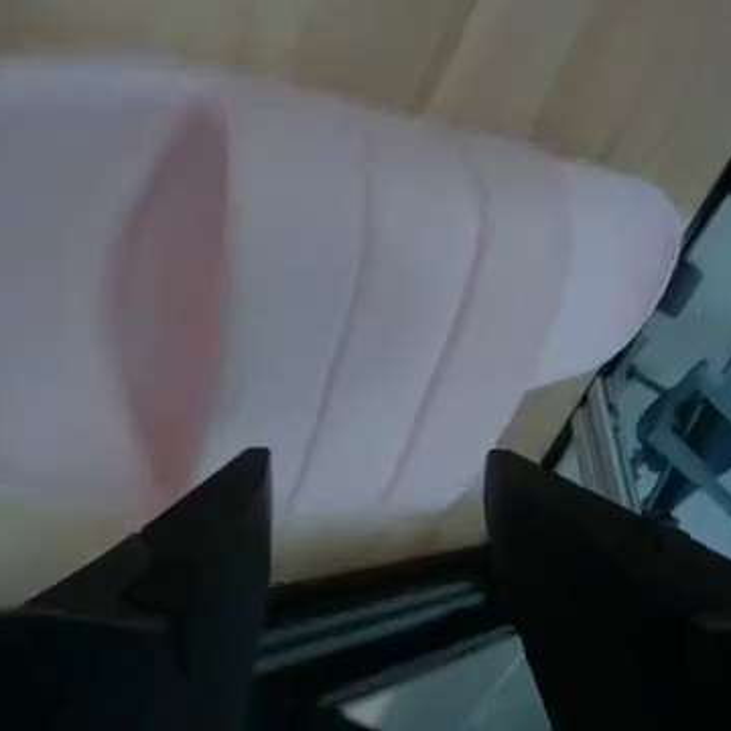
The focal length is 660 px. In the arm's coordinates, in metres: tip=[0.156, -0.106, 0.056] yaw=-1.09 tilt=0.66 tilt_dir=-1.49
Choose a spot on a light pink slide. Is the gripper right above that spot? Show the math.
Light pink slide: at (279, 277)
Spot straight below the gripper: (284, 399)
Gap right in the picture ~ 0.001 m
Gap up in the picture ~ 0.026 m
Picture right, in the arm's axes = (cos(yaw), sin(yaw)) = (cos(-1.09), sin(-1.09)) = (0.462, -0.887)
Picture up, in the arm's axes = (-sin(yaw), cos(yaw)) = (0.887, 0.462)
Move = gap right * picture right + gap up * picture up = 0.001 * (0.462, -0.887) + 0.026 * (0.887, 0.462) = (0.024, 0.011) m
Goal = tip + move = (0.156, -0.106) + (0.024, 0.011) = (0.180, -0.095) m
Distance to move = sqrt(0.024**2 + 0.011**2) = 0.026 m
Lined up (within 0.02 m)? 0.026 >= 0.02, so no
